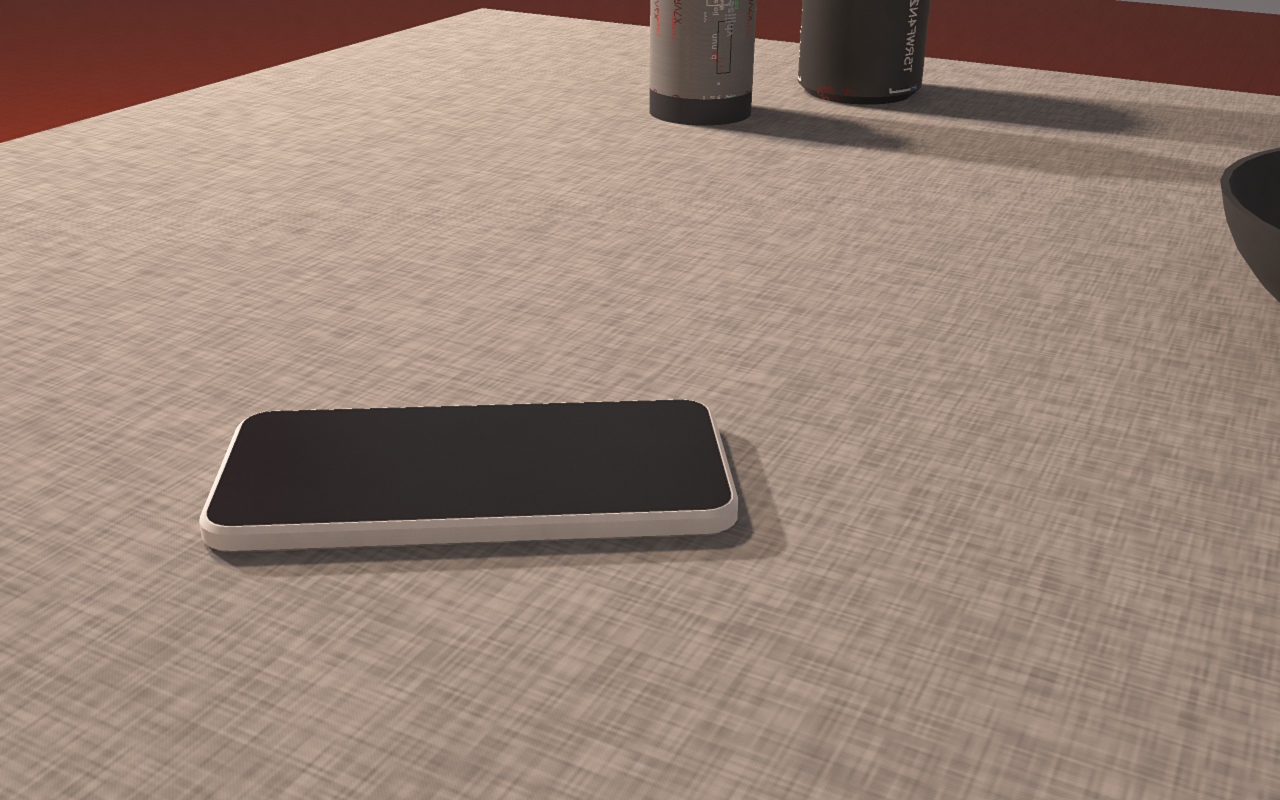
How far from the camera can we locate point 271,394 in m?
0.439

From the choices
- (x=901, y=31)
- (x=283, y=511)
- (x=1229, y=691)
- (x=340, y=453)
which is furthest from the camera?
(x=901, y=31)

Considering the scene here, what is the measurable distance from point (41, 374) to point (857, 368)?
28.1 cm

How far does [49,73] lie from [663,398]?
3.723 m

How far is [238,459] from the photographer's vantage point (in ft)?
1.254

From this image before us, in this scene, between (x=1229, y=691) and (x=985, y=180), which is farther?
(x=985, y=180)

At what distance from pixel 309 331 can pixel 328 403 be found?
0.202 ft

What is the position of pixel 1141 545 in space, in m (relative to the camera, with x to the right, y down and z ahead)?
(0.137, 0.040, 0.361)

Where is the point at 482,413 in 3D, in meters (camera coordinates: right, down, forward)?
(-0.049, 0.004, 0.410)

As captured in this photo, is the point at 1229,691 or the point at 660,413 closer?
the point at 1229,691

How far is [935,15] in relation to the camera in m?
4.555

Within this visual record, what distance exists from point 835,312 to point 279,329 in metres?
0.209

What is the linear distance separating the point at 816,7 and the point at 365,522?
21.14 inches

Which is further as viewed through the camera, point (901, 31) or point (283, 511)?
point (901, 31)

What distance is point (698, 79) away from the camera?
0.739 metres

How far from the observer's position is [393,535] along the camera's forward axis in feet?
1.159

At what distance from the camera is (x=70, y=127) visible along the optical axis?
0.735 metres

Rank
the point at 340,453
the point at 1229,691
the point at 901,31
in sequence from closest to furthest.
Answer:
the point at 1229,691, the point at 340,453, the point at 901,31

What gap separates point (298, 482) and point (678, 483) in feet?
0.350

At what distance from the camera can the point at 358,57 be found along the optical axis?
90.2cm

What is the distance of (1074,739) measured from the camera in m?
0.290

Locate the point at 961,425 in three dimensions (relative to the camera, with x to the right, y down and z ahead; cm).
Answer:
(10.3, 0.8, 42.3)

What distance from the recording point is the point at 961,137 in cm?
73.3
